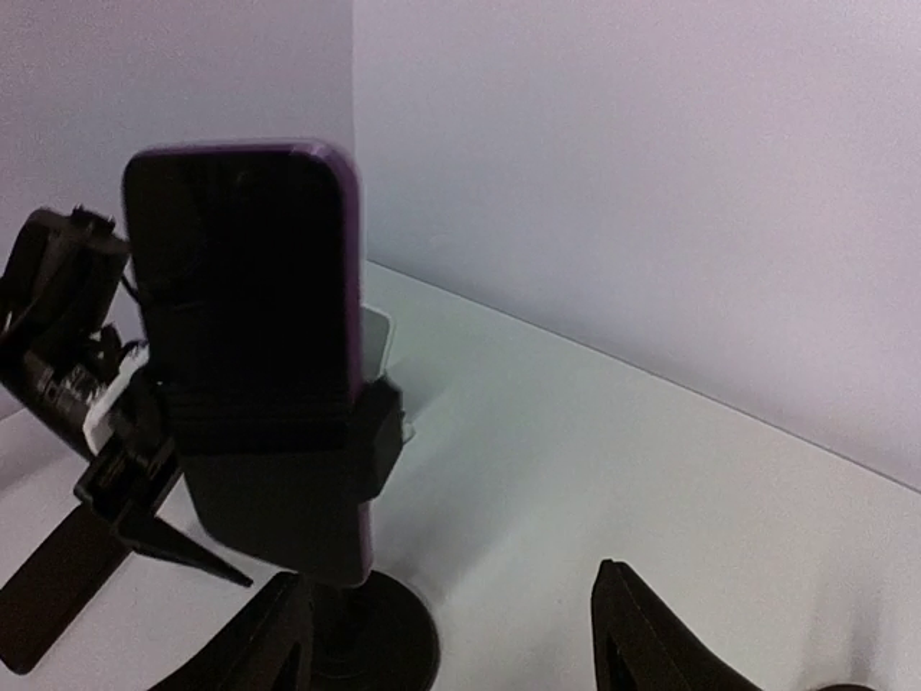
Forward distance along the gripper's axis, fingertips to the phone @ (246, 347)?
a) 6 centimeters
b) 3 centimeters
Answer: a
Please say whether the phone @ (246, 347) lies to the right of the robot's hand.
a) No
b) Yes
Answer: a
vertical gripper-frame offset to the phone @ (246, 347)?
a) up: 3 centimeters
b) down: 3 centimeters
Answer: a
